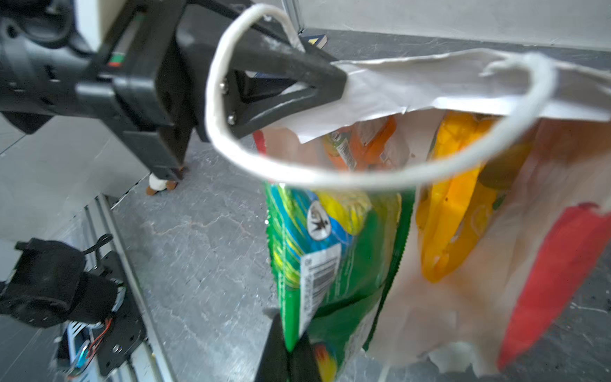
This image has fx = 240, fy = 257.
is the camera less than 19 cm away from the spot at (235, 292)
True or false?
False.

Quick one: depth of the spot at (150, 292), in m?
It's roughly 0.363 m from the lens.

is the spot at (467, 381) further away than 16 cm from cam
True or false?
True.

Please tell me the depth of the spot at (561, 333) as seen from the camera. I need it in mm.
It's 224 mm away.

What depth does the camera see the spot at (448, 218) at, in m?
0.191 m or so.

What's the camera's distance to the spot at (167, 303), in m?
Roughly 0.345 m from the viewpoint.

